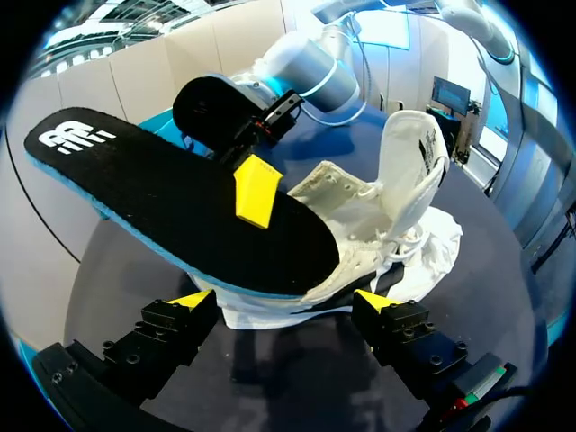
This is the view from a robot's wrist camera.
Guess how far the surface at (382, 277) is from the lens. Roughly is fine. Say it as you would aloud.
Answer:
five inches
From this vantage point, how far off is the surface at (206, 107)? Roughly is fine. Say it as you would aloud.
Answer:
six inches
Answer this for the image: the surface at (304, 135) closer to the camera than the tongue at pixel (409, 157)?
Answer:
no
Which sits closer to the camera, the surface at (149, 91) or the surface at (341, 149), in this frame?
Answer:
the surface at (341, 149)
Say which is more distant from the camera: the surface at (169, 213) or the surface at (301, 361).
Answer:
the surface at (301, 361)
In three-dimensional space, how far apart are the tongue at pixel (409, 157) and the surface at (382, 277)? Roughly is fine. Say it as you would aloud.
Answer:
four inches
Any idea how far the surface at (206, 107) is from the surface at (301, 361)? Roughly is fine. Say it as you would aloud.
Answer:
ten inches
